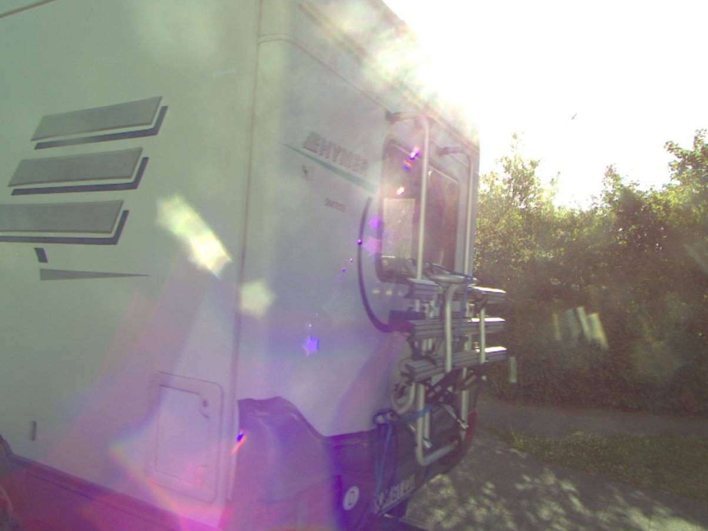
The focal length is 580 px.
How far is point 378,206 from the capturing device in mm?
2466

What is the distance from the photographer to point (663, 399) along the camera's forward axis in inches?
351

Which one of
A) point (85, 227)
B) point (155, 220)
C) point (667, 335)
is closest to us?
point (155, 220)

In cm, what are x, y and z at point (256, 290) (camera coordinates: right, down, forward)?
(-33, 8, 190)

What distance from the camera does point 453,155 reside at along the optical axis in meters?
3.00

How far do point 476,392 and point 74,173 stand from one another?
6.62ft

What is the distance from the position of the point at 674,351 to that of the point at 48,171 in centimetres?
946

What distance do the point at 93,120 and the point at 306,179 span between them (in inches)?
38.2

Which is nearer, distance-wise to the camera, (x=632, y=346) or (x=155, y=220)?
(x=155, y=220)

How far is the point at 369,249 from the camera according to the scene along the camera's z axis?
2.41m

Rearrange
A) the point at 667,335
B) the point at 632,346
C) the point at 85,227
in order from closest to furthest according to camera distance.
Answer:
the point at 85,227
the point at 632,346
the point at 667,335

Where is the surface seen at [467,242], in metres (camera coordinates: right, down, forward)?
(0.54, -0.10, 2.81)

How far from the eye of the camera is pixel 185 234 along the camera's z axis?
204cm

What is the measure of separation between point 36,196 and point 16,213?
6.1 inches

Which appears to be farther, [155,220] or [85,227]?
[85,227]

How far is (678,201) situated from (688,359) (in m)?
3.18

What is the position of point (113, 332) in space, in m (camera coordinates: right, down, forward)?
(-0.92, 0.25, 2.15)

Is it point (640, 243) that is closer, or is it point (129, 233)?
point (129, 233)

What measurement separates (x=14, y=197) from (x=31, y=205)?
153mm

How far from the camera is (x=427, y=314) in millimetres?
2385

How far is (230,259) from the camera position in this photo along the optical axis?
195 centimetres

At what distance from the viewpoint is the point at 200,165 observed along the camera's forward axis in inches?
78.9

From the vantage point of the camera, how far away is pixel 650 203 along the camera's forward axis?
1121 centimetres
